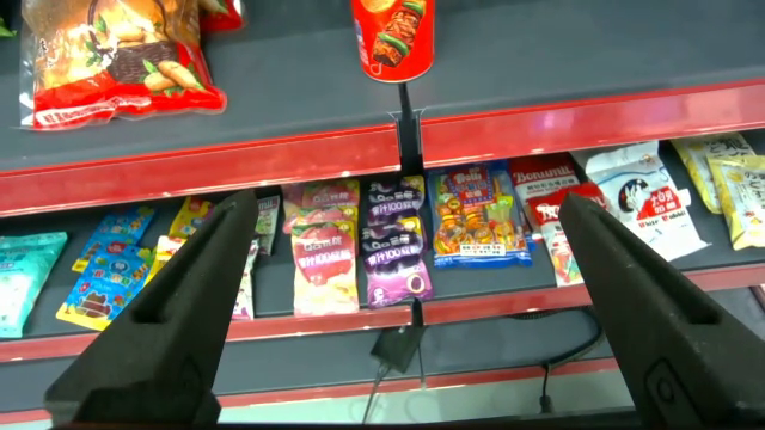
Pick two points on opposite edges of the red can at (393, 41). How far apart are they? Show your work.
True span ~ 6.1 cm
Opposite edges: (357, 41), (433, 41)
Apparent span = 433 - 357 = 76 px
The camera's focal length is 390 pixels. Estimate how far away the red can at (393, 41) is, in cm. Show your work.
Depth = focal length * true span / apparent span = 390 * 6.1 / 76 = 31.3 cm
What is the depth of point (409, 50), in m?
0.313
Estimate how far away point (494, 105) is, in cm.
30.7
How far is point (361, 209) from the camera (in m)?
0.754
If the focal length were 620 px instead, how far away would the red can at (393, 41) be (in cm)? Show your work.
Depth = focal length * true span / apparent span = 620 * 6.1 / 76 = 49.8 cm
